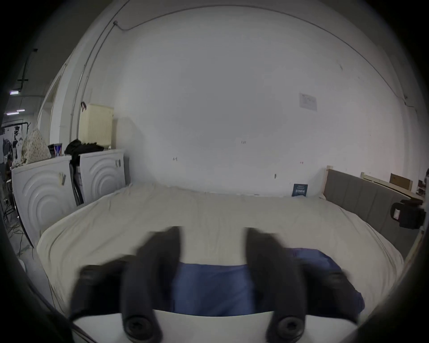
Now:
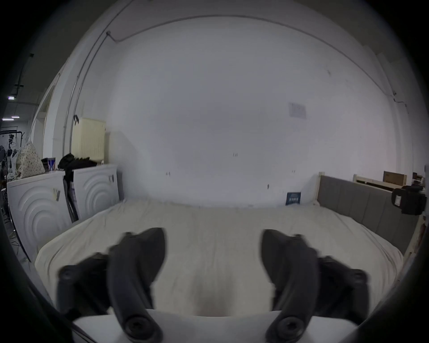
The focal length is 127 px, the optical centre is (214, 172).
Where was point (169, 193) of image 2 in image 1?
[176, 178]
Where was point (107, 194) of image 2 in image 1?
[113, 178]
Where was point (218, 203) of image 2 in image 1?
[224, 190]
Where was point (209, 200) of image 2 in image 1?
[215, 187]
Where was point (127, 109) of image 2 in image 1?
[135, 95]
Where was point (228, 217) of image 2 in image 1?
[233, 204]
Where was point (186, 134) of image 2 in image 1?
[194, 120]
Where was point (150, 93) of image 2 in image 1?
[158, 78]
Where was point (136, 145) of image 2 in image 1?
[144, 129]
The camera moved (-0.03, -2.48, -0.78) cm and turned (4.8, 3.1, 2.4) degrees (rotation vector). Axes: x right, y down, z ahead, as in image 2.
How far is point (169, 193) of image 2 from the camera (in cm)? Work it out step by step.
Match in image 1: (176, 178)
Lens distortion: small
Without the rotation = (176, 178) rotated by (-4.8, -3.1, -2.4) degrees = (169, 191)
Shift in y = 191 - 193 = -2 px, too small to triangulate
Estimated depth ≈ 106.8 cm
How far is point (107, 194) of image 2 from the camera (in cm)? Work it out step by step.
Match in image 1: (113, 178)
Lens distortion: too large to triangulate
Estimated depth ≈ 89.8 cm
